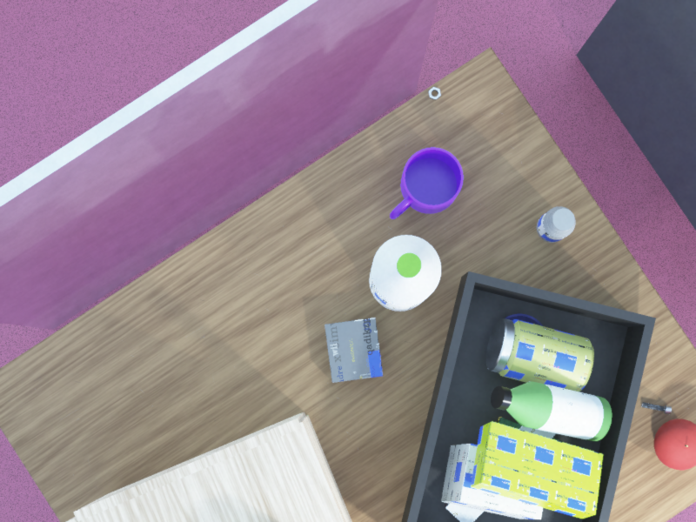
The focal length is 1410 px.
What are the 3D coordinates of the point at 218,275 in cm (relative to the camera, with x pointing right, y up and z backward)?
(-18.5, -2.1, -201.9)

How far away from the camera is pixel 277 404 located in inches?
78.95

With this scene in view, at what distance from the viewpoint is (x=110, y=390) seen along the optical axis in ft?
6.58

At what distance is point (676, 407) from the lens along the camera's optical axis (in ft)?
6.58

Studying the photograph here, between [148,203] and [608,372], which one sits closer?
[608,372]

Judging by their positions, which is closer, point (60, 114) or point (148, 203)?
point (148, 203)

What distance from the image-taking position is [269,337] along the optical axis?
2.01 m

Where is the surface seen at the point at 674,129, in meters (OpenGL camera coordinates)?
(0.621, 0.250, -2.673)

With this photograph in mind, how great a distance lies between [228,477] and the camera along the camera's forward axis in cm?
174.6

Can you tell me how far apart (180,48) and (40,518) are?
102.5cm

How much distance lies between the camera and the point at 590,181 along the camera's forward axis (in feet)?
9.71

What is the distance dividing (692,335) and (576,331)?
100.7 centimetres

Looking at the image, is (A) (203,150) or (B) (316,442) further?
(A) (203,150)

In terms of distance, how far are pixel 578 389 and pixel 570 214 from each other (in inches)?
9.42

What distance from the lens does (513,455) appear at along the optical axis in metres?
1.85

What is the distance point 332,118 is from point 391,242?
0.91 metres

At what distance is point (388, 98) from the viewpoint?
2.84 m
